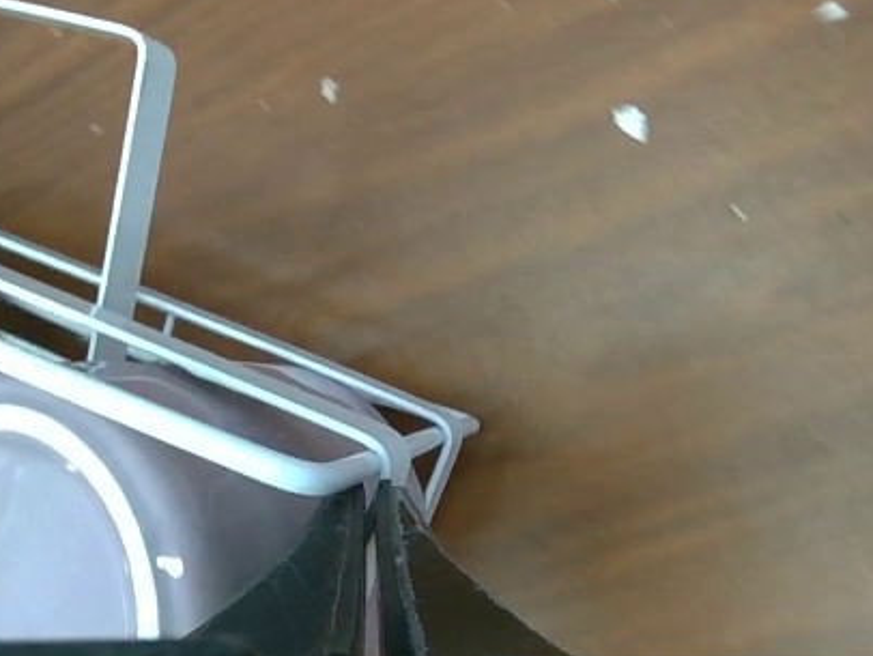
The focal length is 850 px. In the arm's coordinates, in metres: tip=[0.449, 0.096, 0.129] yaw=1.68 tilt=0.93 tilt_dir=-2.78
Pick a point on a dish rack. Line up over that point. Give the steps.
Dish rack: at (390, 454)
Going straight down, the gripper lands at: (491, 465)
Offset right in the picture: about 0.003 m
Offset up in the picture: about 0.009 m
Picture right, in the arm's axes = (cos(yaw), sin(yaw)) = (cos(1.68), sin(1.68)) = (-0.109, 0.994)
Picture up, in the arm's axes = (-sin(yaw), cos(yaw)) = (-0.994, -0.109)
Move = offset right * picture right + offset up * picture up = 0.003 * (-0.109, 0.994) + 0.009 * (-0.994, -0.109) = (-0.009, 0.002) m
Goal = tip + move = (0.449, 0.096) + (-0.009, 0.002) = (0.440, 0.098) m
Distance to move = sqrt((-0.009)^2 + 0.002^2) = 0.009 m
Lined up to begin with (within 0.02 m)? 0.009 < 0.02, so yes
